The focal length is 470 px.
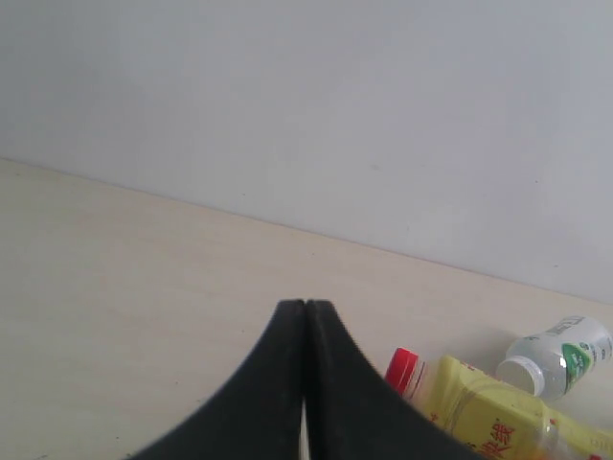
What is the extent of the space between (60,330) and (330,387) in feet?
1.302

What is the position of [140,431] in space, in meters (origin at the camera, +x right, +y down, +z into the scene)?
(-0.117, 0.158, 0.338)

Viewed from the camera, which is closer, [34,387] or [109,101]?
[34,387]

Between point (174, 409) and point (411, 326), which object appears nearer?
point (174, 409)

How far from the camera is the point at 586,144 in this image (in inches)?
26.20

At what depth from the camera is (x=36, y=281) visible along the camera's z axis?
1.484 feet

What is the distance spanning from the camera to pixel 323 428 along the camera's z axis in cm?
7.1

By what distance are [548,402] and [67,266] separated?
0.499 meters

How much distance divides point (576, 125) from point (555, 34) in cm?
12.8

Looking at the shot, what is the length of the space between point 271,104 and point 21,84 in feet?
1.082

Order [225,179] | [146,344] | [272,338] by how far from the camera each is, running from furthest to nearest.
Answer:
[225,179], [146,344], [272,338]

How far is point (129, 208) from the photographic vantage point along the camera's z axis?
2.078ft

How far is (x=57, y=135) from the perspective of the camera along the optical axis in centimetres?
65.8

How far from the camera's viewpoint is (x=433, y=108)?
644 millimetres

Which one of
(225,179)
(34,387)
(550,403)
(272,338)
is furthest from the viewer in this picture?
(225,179)

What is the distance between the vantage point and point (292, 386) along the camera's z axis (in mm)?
79

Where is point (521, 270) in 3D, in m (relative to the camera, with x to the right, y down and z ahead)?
(0.341, 0.098, 0.748)

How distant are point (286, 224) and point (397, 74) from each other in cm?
26.6

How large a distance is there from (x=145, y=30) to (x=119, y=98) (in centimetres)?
9.7

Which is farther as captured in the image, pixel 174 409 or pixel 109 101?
pixel 109 101

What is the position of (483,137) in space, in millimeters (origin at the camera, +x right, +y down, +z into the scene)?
(249, -99, 661)

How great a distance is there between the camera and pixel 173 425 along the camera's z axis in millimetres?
349

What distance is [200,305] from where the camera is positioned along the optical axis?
0.485 metres
